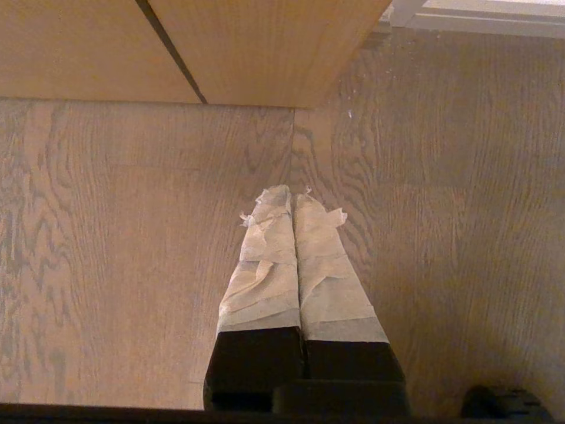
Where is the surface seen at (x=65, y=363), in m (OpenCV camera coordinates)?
(-0.347, 0.243, 0.579)

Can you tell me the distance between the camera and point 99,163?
0.560m

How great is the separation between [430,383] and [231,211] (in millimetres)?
416

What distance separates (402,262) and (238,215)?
26.3cm

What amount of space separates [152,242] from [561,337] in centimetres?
65.7

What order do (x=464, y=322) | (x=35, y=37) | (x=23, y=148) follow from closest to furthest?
(x=35, y=37) < (x=23, y=148) < (x=464, y=322)

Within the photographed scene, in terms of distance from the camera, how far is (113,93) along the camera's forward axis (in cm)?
49.6

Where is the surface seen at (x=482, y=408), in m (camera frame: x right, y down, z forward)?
(0.293, 0.289, 0.580)

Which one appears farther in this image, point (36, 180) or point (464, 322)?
point (464, 322)

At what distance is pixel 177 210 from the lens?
57.3 cm

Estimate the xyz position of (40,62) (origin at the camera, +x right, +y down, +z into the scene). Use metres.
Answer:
(-0.244, -0.151, 0.366)

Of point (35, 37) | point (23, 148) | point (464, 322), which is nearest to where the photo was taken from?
point (35, 37)

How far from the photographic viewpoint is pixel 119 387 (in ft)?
1.926

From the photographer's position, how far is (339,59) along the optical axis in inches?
13.89

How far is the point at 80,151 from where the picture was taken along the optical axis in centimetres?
55.7

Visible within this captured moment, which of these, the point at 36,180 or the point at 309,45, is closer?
the point at 309,45

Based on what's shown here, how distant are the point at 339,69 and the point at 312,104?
0.159 m

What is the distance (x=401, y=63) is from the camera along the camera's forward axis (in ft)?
1.918

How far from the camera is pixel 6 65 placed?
376 mm

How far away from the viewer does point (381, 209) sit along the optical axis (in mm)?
596

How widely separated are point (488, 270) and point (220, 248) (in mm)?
416

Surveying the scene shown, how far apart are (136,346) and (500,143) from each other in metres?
0.642
